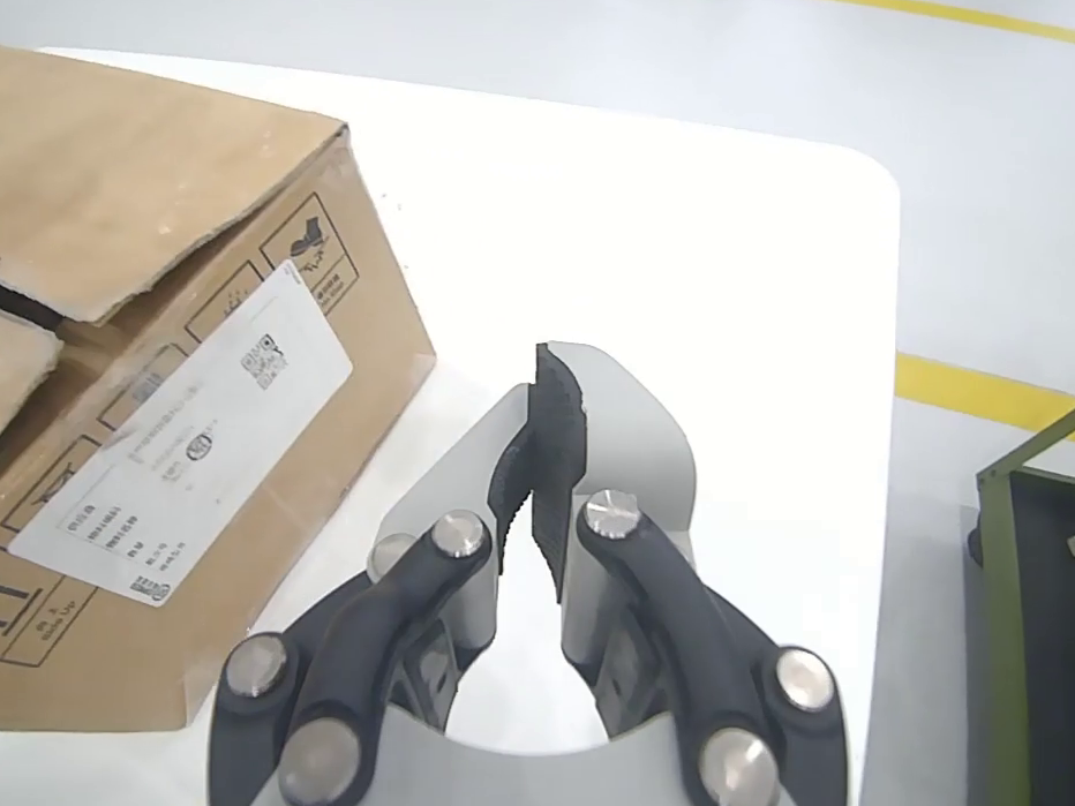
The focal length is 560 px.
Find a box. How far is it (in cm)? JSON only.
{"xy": [125, 331], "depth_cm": 17.4}
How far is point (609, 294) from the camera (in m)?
0.369
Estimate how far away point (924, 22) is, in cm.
156.5
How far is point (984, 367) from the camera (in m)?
0.995
